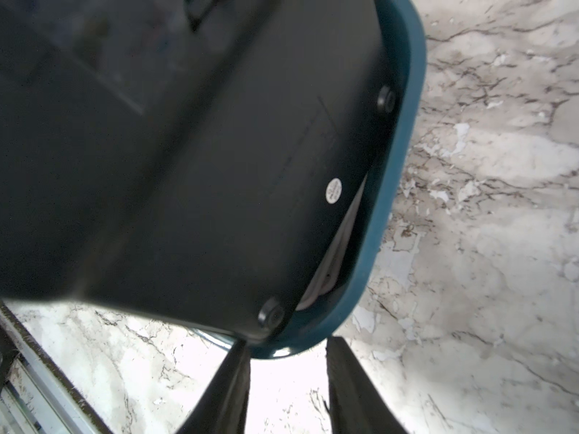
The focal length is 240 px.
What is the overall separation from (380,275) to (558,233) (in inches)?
3.42

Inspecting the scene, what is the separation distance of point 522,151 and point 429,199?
0.050m

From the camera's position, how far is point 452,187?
0.466 ft

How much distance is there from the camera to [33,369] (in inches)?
9.21

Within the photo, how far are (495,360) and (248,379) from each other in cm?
12.6

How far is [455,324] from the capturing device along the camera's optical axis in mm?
134

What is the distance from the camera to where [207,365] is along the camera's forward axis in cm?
17.7

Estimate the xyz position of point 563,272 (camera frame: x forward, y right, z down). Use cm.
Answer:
(12.3, 13.5, 2.5)

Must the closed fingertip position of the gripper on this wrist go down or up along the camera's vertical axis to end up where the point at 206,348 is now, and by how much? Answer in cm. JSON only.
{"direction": "down", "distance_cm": 4.1}

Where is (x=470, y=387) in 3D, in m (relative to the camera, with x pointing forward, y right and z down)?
(0.130, 0.094, 0.083)

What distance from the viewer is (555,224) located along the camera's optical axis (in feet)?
0.415

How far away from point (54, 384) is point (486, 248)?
361 mm

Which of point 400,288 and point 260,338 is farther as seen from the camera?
point 400,288

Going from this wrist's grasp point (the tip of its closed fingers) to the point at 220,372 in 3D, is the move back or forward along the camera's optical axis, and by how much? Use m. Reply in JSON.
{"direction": "back", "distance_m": 0.020}

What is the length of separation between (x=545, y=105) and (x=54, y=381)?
420mm

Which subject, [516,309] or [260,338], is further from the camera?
[516,309]

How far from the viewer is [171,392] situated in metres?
0.184

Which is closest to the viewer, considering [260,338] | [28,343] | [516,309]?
[260,338]

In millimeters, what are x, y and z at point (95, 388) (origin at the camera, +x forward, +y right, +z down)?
(209, -171, 141)

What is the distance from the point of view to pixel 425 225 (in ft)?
0.473

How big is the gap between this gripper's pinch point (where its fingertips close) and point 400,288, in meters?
0.084

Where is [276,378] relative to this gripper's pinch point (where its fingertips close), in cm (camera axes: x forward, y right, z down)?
(6.5, -0.6, 4.9)

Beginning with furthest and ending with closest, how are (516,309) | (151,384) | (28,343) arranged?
(28,343) > (151,384) > (516,309)

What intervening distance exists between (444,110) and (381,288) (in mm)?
106

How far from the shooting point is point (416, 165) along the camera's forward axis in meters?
0.149

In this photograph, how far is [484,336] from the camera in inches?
5.12
